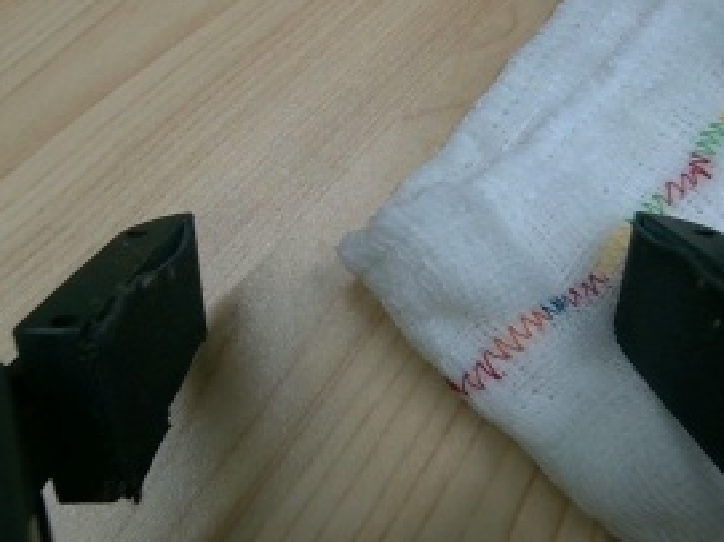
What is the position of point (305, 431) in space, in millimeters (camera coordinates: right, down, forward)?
(-9, 27, 98)

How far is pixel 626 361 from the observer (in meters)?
0.086

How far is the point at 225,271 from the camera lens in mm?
109

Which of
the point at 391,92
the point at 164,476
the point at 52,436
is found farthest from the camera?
the point at 391,92

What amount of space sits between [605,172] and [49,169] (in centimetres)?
10.7

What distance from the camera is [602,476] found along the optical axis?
0.089 m

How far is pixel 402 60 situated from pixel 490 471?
87 millimetres

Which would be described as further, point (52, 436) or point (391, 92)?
point (391, 92)

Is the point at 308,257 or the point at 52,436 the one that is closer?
the point at 52,436

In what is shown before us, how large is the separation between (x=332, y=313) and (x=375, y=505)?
33 millimetres

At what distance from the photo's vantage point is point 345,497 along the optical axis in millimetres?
94

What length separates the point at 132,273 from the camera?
73 mm

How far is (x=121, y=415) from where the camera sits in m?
0.068

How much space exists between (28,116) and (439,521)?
115mm

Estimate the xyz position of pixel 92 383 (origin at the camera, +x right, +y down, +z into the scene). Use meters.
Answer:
(-0.029, 0.012, 0.064)

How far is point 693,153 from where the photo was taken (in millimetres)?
98

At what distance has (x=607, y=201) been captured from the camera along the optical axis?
95 mm

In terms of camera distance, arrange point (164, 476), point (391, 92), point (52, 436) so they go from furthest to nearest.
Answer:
point (391, 92) > point (164, 476) > point (52, 436)

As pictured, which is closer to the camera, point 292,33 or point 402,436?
point 402,436

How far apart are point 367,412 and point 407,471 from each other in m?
0.012

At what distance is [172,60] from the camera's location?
128mm

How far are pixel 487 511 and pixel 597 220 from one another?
50 millimetres

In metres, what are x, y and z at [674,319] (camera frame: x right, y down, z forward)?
(0.041, 0.006, 0.076)
